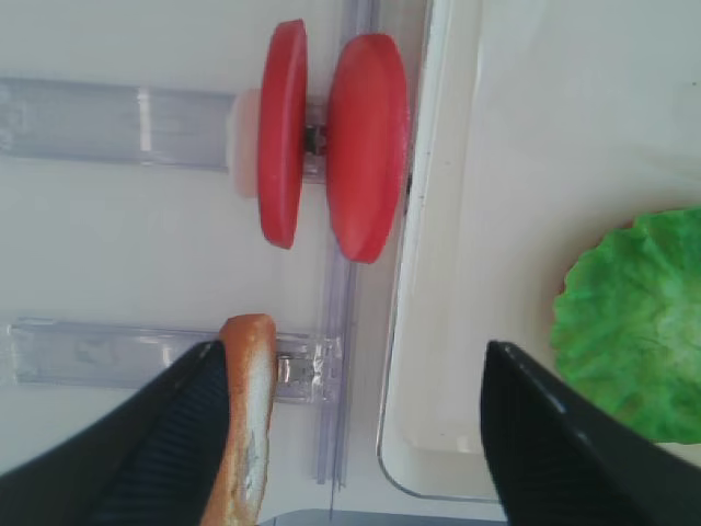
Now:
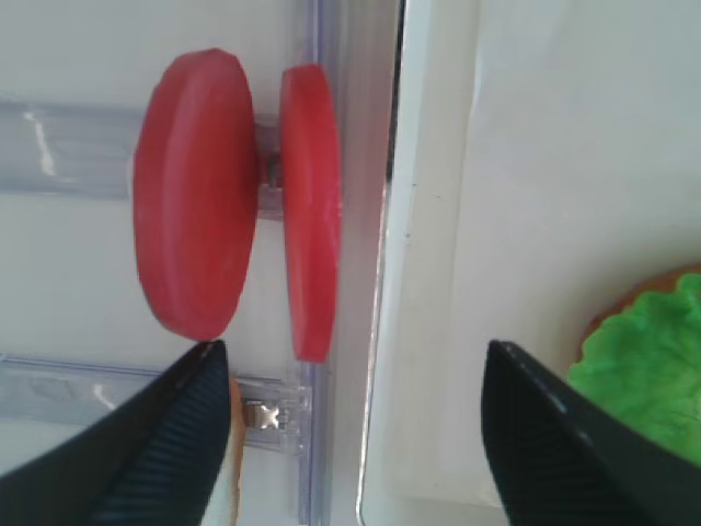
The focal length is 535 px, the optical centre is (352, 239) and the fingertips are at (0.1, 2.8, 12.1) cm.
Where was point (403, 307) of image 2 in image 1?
[420, 262]
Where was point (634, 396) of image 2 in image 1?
[608, 323]
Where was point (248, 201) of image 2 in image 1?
[300, 166]
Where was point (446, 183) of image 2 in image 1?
[454, 151]
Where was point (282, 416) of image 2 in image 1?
[308, 369]
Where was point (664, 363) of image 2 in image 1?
[629, 292]
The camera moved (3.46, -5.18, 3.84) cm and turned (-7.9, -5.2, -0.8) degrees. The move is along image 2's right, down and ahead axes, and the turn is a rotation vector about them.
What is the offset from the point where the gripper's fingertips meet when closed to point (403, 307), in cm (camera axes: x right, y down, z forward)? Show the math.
Same point in image 1: (420, 262)
Lens distortion: small
Without the rotation = (420, 262) rotated by (7.9, 5.2, 0.8) degrees = (471, 189)
Parallax in y = 189 - 307 = -118 px
Pixels from centre = 189 - 239 = -50 px
Depth = (focal length * move down - pixels from centre * move ahead) / parallax = (535 * (-5.18) - (-50) * 3.84) / (-118) = (-2771.3 - (-192)) / (-118) = -2579.3 / (-118) = 21.9 cm
Right of the camera = (x - centre x) * depth / focal length = (403 - 352) * 21.9 / 535 = 2.1 cm
Down from the camera = (y - centre y) * depth / focal length = (307 - 239) * 21.9 / 535 = 2.8 cm
Offset = (right, down, depth) - fingertips = (2.1, 2.8, 21.9) - (0.1, 2.8, 12.1) = (2.0, 0.0, 9.8) cm
Between the fingers? no
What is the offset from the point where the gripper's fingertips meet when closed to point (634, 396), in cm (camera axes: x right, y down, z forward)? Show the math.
Same point in image 1: (608, 323)
Lens distortion: small
Without the rotation = (608, 323) rotated by (7.9, 5.2, 0.8) degrees = (666, 255)
Parallax in y = 255 - 396 = -141 px
Pixels from centre = 255 - 239 = 16 px
Depth = (focal length * move down - pixels from centre * move ahead) / parallax = (535 * (-5.18) - 16 * 3.84) / (-141) = (-2771.3 - 61.44) / (-141) = -2832.74 / (-141) = 20.1 cm
Right of the camera = (x - centre x) * depth / focal length = (634 - 352) * 20.1 / 535 = 10.6 cm
Down from the camera = (y - centre y) * depth / focal length = (396 - 239) * 20.1 / 535 = 5.9 cm
Offset = (right, down, depth) - fingertips = (10.6, 5.9, 20.1) - (0.1, 2.8, 12.1) = (10.5, 3.1, 8.0) cm
Between the fingers? no
